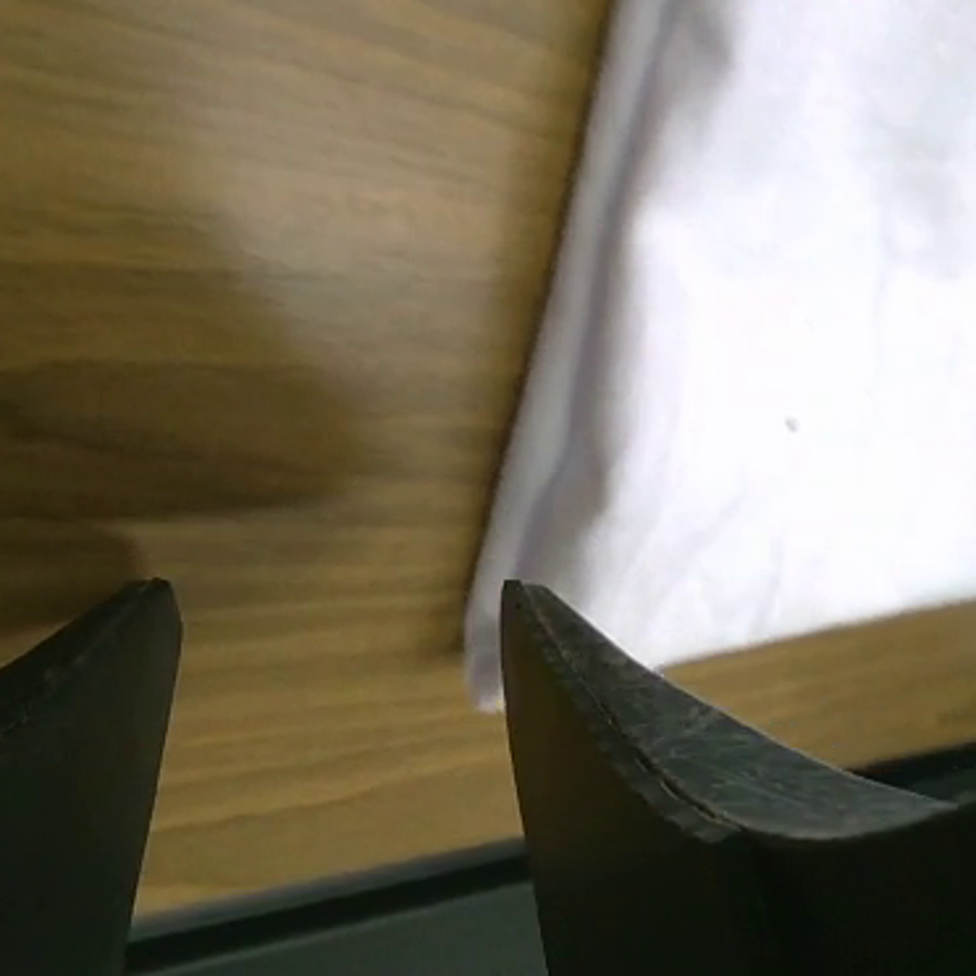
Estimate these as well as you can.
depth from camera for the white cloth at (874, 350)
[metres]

0.177 metres.

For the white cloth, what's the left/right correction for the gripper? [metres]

Right: 0.092 metres.

